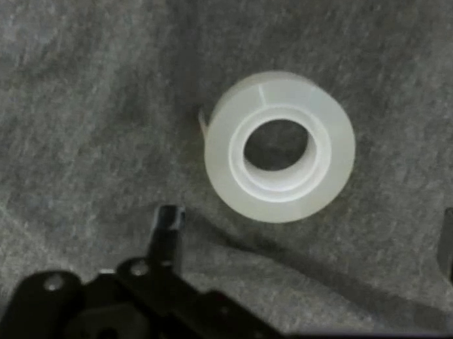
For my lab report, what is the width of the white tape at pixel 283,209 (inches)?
2.2 in.
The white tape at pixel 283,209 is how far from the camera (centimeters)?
18.5 cm.
